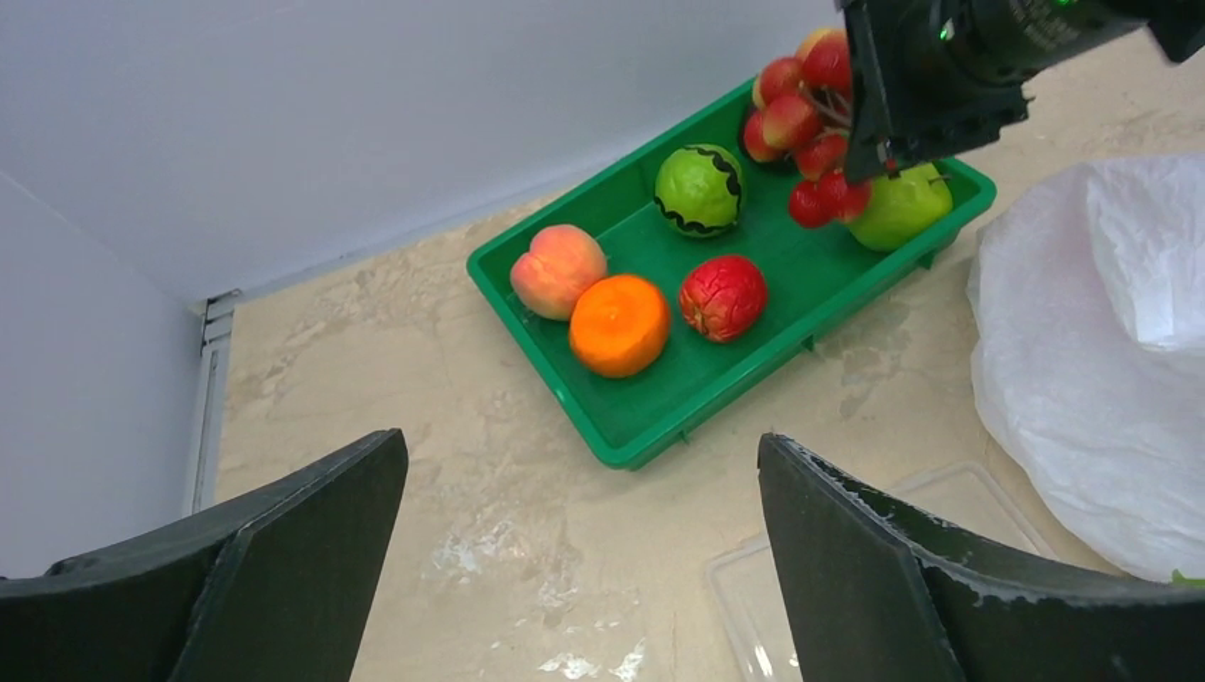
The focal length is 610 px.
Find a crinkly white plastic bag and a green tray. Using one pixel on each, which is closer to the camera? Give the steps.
Crinkly white plastic bag: at (1086, 377), depth ≈ 34.4 cm
Green tray: at (634, 412), depth ≈ 49.1 cm
Depths: 34.4 < 49.1
Answer: crinkly white plastic bag
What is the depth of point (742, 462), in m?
0.457
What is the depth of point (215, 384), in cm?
62.1
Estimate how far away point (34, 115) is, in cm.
49.4
